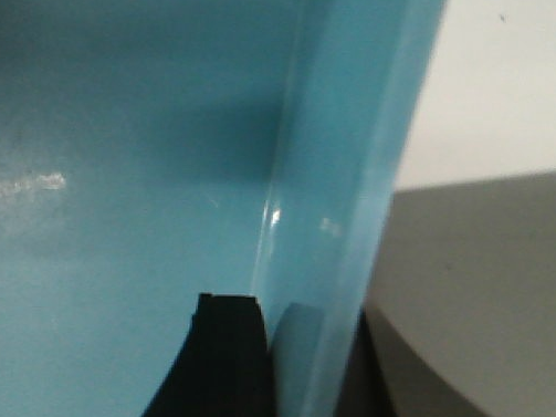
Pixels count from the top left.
distance from the blue wall @ (360, 134) to the surface at (226, 60) is roughly 79mm
Measured from the camera, the farther of the blue wall @ (360, 134) and the surface at (214, 126) is the surface at (214, 126).
Of the surface at (337, 77) and the surface at (34, 43), the camera is closer to the surface at (337, 77).
The camera depth at the surface at (153, 87) is 156mm.
Measured from the camera, the closer of the surface at (23, 393) and the surface at (226, 60) is the surface at (226, 60).
The camera depth at the surface at (169, 278) is 175mm.
